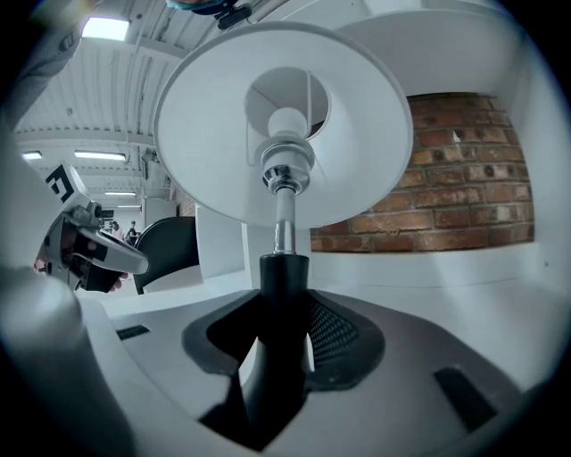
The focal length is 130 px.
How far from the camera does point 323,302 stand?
0.240ft

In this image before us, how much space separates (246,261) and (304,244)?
0.195 metres

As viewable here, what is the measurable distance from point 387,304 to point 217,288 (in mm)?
400

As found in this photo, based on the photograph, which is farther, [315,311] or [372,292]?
[372,292]

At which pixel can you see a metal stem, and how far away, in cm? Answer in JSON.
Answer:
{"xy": [283, 222], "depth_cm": 10.4}

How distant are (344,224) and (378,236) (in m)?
0.108

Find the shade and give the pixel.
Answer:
[357, 153]

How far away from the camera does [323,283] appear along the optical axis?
348 millimetres

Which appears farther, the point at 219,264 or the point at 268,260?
the point at 219,264

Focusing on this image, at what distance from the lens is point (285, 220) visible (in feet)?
0.343

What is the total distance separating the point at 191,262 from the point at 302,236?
0.406 meters

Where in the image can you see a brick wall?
[463,170]

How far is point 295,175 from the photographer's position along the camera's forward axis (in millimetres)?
110

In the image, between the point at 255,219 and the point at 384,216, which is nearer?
the point at 255,219

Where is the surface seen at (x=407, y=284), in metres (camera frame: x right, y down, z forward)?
(0.285, 0.136, 0.239)

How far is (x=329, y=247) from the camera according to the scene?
0.438 metres

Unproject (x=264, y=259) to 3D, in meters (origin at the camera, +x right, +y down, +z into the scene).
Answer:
(-0.015, 0.023, 0.094)

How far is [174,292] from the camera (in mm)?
295

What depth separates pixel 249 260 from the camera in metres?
0.218

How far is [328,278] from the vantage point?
365 mm
